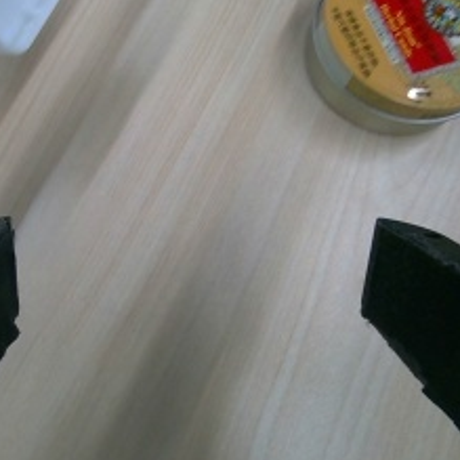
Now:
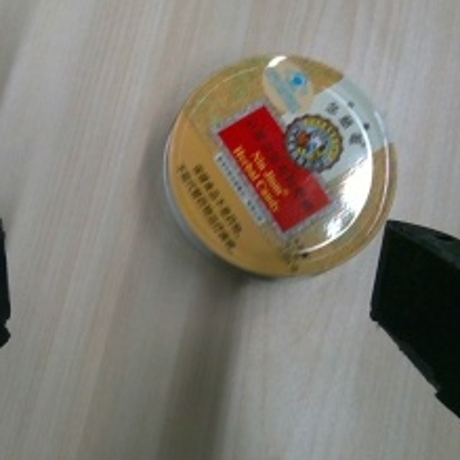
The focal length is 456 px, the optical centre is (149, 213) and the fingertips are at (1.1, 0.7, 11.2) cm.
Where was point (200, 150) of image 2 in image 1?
[353, 0]
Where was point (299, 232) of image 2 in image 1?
[426, 76]
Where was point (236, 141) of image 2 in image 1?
[383, 0]
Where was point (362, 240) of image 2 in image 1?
out of view
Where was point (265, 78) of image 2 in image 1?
out of view
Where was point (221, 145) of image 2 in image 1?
[370, 0]
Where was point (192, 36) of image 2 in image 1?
out of view
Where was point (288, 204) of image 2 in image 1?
[420, 54]
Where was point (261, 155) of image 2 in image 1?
[403, 14]
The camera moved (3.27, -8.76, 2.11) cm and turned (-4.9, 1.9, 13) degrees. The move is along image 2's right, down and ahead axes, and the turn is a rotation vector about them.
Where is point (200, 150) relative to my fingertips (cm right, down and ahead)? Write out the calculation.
Match in image 1: (353, 0)
Lens distortion: small
Corrected for the turn = (353, 0) rotated by (4.9, -1.9, -13) degrees = (286, -87)
Shift in y = -87 - 150 = -237 px
Pixels from centre = -87 - 213 = -300 px
Depth = (focal length · move down - pixels from centre · move ahead) / shift = (456 · (-8.76) - (-300) · 2.11) / (-237) = (-3994.56 - (-633)) / (-237) = -3361.56 / (-237) = 14.2 cm
Right of the camera = (x - centre x) · depth / focal length = (200 - 149) · 14.2 / 456 = 1.6 cm
Down from the camera = (y - centre y) · depth / focal length = (150 - 213) · 14.2 / 456 = -2.0 cm
From the fingertips = (right, down, depth) - fingertips = (1.6, -2.0, 14.2) - (1.1, 0.7, 11.2) = (0.5, -2.7, 3.0) cm
Between the fingers? no
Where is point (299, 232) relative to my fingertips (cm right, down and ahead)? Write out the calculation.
Match in image 1: (426, 76)
Lens distortion: small
Corrected for the turn = (426, 76) rotated by (4.9, -1.9, -13) degrees = (373, -23)
Shift in y = -23 - 232 = -255 px
Pixels from centre = -23 - 213 = -236 px
Depth = (focal length · move down - pixels from centre · move ahead) / shift = (456 · (-8.76) - (-236) · 2.11) / (-255) = (-3994.56 - (-497.96)) / (-255) = -3496.6 / (-255) = 13.7 cm
Right of the camera = (x - centre x) · depth / focal length = (299 - 149) · 13.7 / 456 = 4.5 cm
Down from the camera = (y - centre y) · depth / focal length = (232 - 213) · 13.7 / 456 = 0.6 cm
From the fingertips = (right, down, depth) - fingertips = (4.5, 0.6, 13.7) - (1.1, 0.7, 11.2) = (3.4, -0.1, 2.5) cm
Between the fingers? no
